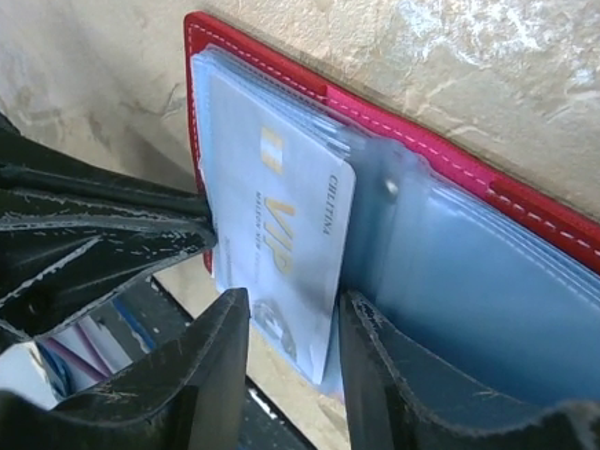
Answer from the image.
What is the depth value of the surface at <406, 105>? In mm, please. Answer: 112 mm or so.
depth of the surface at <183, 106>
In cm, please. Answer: 18.5 cm.
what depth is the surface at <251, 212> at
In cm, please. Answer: Close to 15.6 cm.
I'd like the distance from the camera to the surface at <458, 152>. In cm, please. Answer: It's roughly 10.6 cm from the lens.
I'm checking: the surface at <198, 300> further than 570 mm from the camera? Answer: no
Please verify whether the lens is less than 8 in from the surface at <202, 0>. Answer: yes
